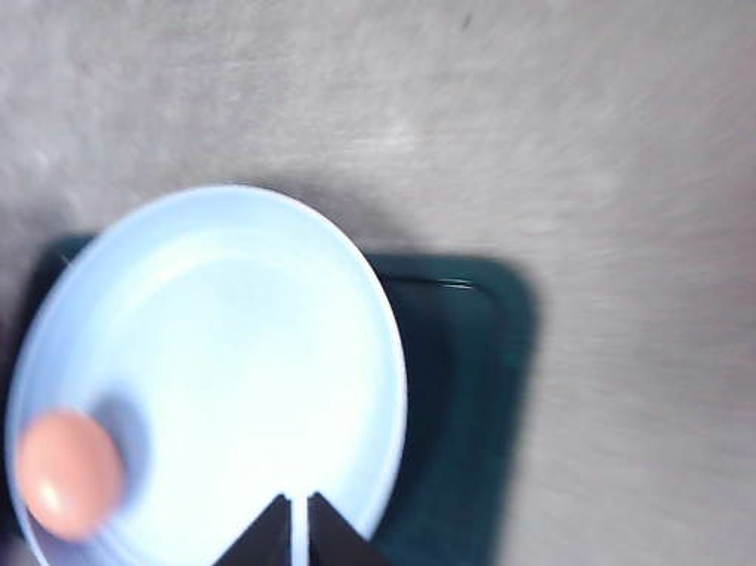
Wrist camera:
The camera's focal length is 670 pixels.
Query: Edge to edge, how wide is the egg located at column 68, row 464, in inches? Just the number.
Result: 2.1
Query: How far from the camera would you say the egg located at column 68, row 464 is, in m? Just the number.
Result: 0.293
